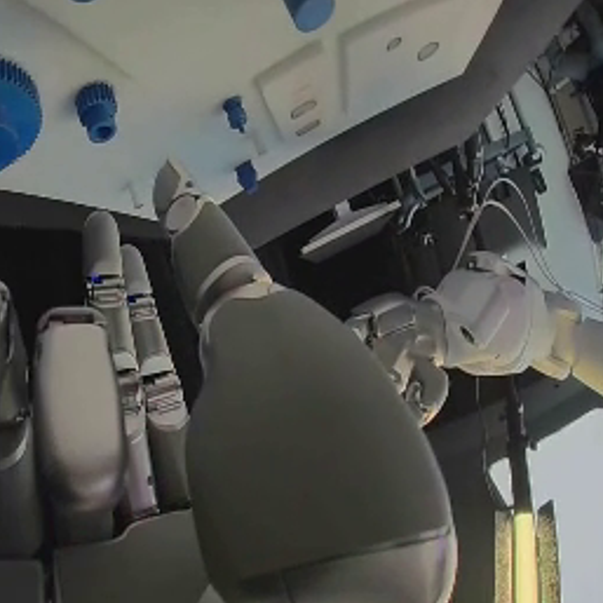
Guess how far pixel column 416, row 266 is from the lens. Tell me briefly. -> That's 2.360 meters.
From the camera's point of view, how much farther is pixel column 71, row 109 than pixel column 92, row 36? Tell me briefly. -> 0.030 meters.
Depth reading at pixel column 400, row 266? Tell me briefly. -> 2.449 meters.
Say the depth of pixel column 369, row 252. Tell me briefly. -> Roughly 2.452 meters.
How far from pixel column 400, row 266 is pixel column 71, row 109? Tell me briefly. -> approx 2.485 meters
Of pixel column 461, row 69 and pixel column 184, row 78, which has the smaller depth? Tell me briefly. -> Pixel column 184, row 78 is closer.
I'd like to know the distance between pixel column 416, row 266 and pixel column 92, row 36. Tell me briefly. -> I'd say 2.454 meters.
